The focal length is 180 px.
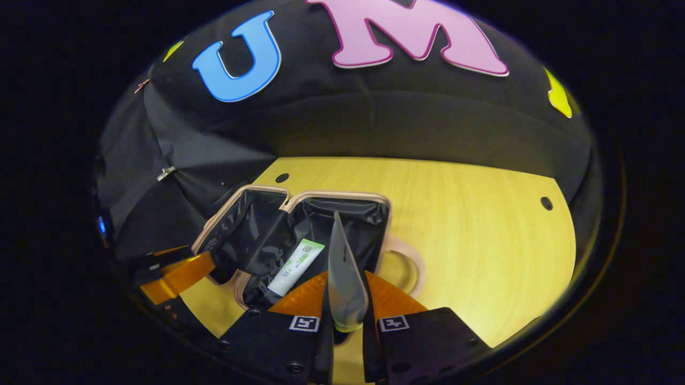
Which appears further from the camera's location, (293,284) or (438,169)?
(438,169)

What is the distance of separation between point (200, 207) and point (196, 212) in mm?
36

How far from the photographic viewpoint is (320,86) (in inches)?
12.52

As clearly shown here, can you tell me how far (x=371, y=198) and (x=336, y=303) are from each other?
10.02 inches

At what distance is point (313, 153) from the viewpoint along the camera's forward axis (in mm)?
587

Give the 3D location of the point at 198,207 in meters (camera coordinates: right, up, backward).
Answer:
(-0.672, -0.054, -0.588)

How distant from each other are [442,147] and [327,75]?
35.0 cm

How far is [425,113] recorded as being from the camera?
1.035ft

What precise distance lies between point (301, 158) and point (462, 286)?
0.689 meters

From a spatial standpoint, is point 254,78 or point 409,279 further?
point 254,78

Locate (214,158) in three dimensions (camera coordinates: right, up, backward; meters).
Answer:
(-0.553, 0.192, -0.573)

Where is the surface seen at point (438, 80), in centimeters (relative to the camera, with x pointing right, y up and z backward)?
(19.0, 26.6, -22.8)

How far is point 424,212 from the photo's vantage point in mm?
355

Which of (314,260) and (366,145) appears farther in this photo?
(366,145)

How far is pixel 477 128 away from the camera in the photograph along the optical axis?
0.936 feet

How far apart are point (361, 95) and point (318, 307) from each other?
0.411m

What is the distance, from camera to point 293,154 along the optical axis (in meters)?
0.615

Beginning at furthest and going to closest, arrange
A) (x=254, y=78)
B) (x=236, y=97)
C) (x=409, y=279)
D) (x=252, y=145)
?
(x=252, y=145) → (x=236, y=97) → (x=254, y=78) → (x=409, y=279)

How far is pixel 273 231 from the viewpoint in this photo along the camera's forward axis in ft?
1.048

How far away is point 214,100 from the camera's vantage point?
0.354 metres

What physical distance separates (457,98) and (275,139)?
1.831 feet

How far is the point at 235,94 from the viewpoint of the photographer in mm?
336

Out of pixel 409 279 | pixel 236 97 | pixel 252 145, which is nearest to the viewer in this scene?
pixel 409 279
